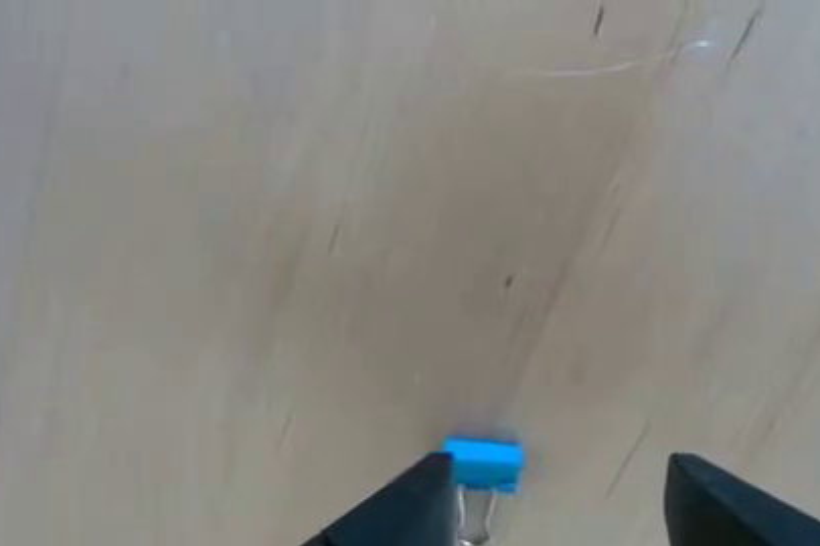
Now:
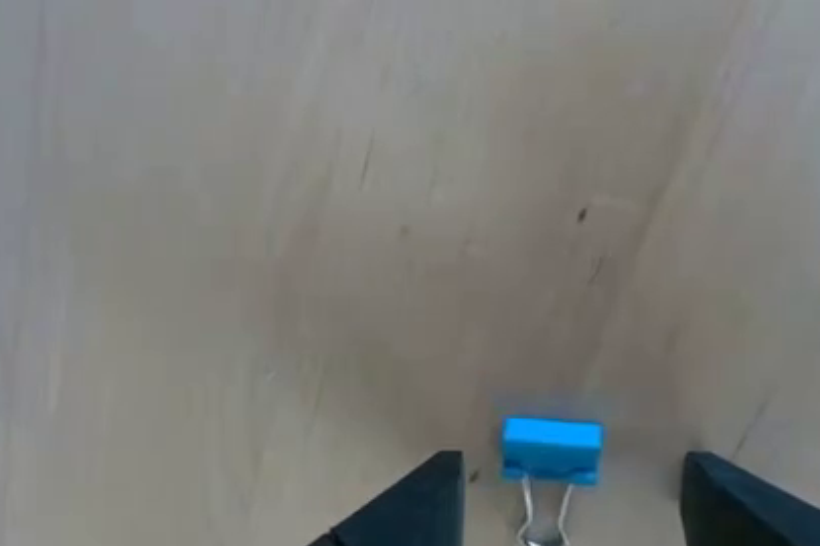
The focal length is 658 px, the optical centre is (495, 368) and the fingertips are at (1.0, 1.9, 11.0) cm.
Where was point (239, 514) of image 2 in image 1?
[210, 523]
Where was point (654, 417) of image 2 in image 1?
[562, 435]
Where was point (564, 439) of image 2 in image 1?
[491, 457]
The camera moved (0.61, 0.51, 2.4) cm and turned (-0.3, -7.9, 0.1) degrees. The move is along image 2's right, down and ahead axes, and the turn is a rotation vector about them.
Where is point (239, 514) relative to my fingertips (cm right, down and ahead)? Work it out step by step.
Match in image 1: (210, 523)
Lens distortion: small
Corrected for the turn = (210, 523) rotated by (0.3, 7.9, -0.1) degrees = (313, 512)
Shift in x = 313 - 239 = 74 px
Pixels from centre = 313 - 495 = -182 px
Depth = (focal length · move right - pixels from centre · move ahead) / shift = (658 · 0.61 - (-182) · 2.4) / 74 = (401.38 - (-436.8)) / 74 = 838.18 / 74 = 11.3 cm
Right of the camera = (x - centre x) · depth / focal length = (239 - 495) · 11.3 / 658 = -4.4 cm
Down from the camera = (y - centre y) · depth / focal length = (514 - 368) · 11.3 / 658 = 2.5 cm
From the fingertips = (right, down, depth) - fingertips = (-4.4, 2.5, 11.3) - (1.0, 1.9, 11.0) = (-5.4, 0.6, 0.3) cm
Between the fingers? no
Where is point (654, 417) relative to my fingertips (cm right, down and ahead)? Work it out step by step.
Match in image 1: (562, 435)
Lens distortion: small
Corrected for the turn = (562, 435) rotated by (0.3, 7.9, -0.1) degrees = (656, 433)
Shift in y = 433 - 417 = 16 px
Pixels from centre = 433 - 368 = 65 px
Depth = (focal length · move down - pixels from centre · move ahead) / shift = (658 · 0.51 - 65 · 2.4) / 16 = (335.58 - 156) / 16 = 179.58 / 16 = 11.2 cm
Right of the camera = (x - centre x) · depth / focal length = (654 - 495) · 11.2 / 658 = 2.7 cm
Down from the camera = (y - centre y) · depth / focal length = (417 - 368) · 11.2 / 658 = 0.8 cm
From the fingertips = (right, down, depth) - fingertips = (2.7, 0.8, 11.2) - (1.0, 1.9, 11.0) = (1.7, -1.1, 0.2) cm
Between the fingers? maybe
